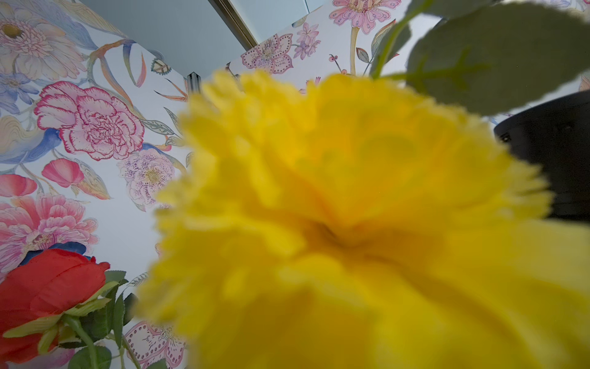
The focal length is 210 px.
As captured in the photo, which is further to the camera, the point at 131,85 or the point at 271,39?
the point at 271,39

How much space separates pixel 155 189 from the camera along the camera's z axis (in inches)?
18.28

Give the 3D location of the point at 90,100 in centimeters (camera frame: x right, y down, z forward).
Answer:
(-38.9, -14.3, 39.6)

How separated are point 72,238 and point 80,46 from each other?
0.356 meters

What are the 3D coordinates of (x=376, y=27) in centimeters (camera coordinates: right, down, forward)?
(20.7, -35.1, 50.8)

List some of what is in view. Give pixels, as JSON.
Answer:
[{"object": "ruffled yellow flower", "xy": [351, 204]}]

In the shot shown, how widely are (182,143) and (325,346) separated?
0.626 meters

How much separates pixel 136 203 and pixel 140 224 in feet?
0.136

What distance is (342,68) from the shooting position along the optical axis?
523 millimetres

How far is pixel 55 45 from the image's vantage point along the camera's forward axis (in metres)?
0.371

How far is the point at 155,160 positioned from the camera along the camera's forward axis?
1.596 feet

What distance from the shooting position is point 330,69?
53.5 centimetres

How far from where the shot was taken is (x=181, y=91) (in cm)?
64.5

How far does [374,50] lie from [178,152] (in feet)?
1.827

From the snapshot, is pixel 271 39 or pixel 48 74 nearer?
pixel 48 74

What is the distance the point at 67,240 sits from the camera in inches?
12.09

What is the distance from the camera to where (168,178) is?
505mm

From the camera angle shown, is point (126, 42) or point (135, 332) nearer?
point (135, 332)
